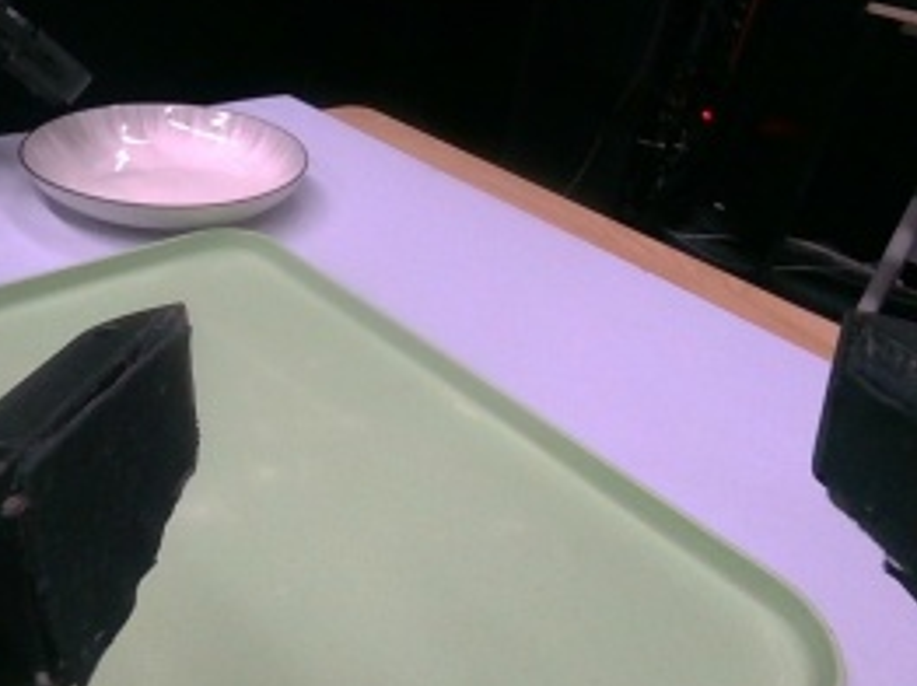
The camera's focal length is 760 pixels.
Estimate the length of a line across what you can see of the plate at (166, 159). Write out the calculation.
Real size ≈ 17.9 cm
Edge pixels: (22, 168), (306, 168)
Size in pixels = 306 − 22 = 284 px
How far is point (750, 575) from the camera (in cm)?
28.8
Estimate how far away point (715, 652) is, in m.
0.266
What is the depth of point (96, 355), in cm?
7.9
